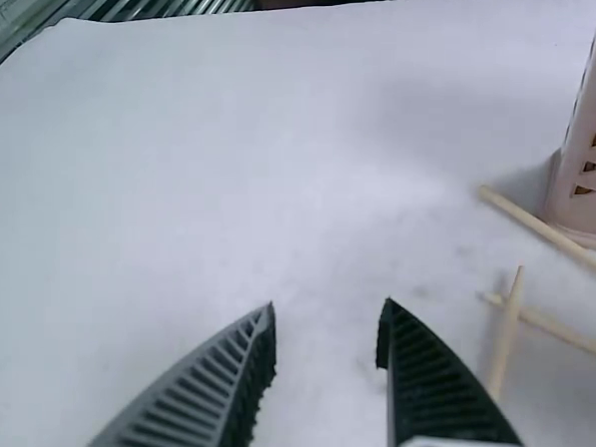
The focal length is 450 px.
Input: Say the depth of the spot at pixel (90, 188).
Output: 13.0 in.
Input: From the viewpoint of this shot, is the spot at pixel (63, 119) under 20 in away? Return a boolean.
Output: True
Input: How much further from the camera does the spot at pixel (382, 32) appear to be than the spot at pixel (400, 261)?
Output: 5.8 in.
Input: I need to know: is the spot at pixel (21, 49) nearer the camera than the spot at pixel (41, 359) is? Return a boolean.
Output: False
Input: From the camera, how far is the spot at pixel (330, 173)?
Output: 11.4 in.
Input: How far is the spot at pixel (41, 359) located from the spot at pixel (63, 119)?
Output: 9.2 in.
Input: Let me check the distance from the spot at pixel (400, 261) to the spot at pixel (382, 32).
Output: 9.2 in.
